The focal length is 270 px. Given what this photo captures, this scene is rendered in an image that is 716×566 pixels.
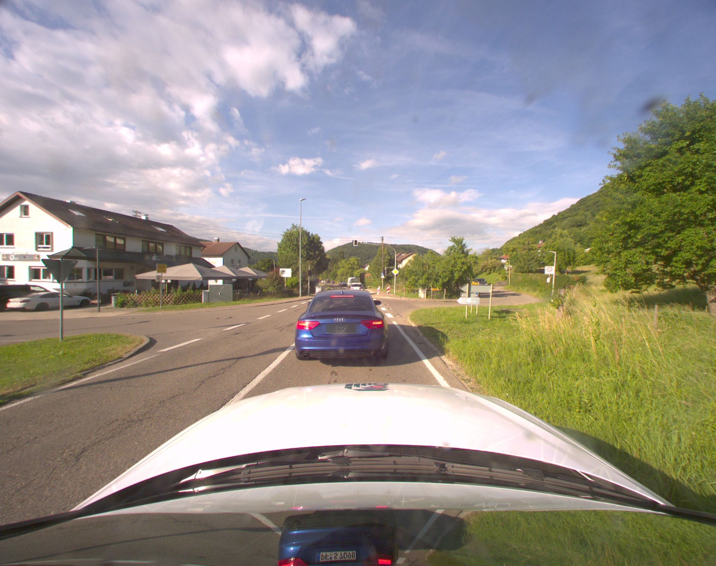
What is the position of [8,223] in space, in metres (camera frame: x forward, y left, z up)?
(25.28, 33.43, 5.33)

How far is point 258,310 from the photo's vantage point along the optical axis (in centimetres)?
1698

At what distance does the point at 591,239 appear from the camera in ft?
42.3

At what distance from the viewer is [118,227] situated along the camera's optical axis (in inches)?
1167

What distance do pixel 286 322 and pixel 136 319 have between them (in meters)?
10.3

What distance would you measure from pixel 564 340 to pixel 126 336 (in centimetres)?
1192

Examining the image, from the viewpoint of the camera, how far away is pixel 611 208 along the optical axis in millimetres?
10115

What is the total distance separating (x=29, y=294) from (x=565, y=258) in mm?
59143

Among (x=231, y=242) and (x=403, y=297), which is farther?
(x=231, y=242)

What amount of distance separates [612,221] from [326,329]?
1139cm

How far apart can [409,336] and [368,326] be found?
3.47 m

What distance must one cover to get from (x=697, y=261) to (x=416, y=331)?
1072 centimetres

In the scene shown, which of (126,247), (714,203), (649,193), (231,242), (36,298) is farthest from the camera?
(231,242)

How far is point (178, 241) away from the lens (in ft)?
117

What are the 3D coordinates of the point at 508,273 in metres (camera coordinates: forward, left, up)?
(54.25, -29.36, 1.59)

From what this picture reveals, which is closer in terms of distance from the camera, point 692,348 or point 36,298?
point 692,348

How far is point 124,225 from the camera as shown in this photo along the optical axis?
30.6 metres

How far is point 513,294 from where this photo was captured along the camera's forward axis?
33.3m

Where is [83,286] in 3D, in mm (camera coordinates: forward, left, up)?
(24184, 25218, -467)

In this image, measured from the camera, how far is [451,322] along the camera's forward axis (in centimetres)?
963

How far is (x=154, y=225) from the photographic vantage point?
36.8 metres

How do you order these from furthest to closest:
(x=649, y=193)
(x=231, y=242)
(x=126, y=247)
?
(x=231, y=242)
(x=126, y=247)
(x=649, y=193)

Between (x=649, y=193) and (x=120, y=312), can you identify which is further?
(x=120, y=312)
